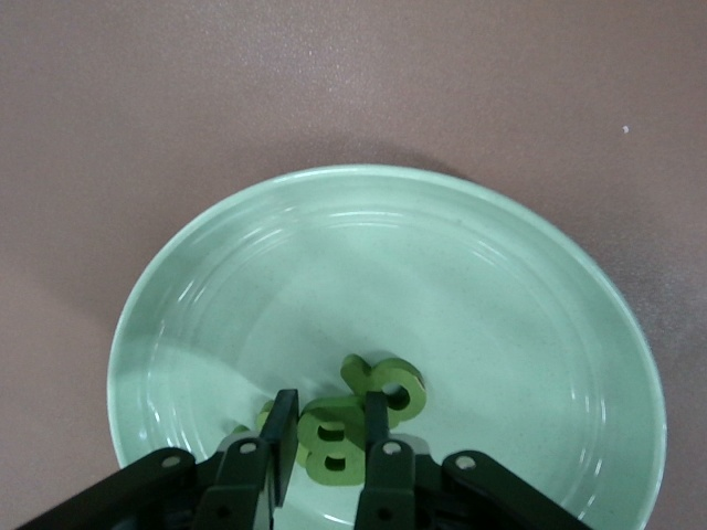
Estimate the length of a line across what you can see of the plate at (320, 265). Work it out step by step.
True size ≈ 17.8 cm
Edges: (128, 298), (655, 368)
Apparent size = √((655 − 128)² + (368 − 298)²) = 532 px
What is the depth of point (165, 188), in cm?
16.7
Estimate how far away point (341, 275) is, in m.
0.16
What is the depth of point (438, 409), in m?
0.17
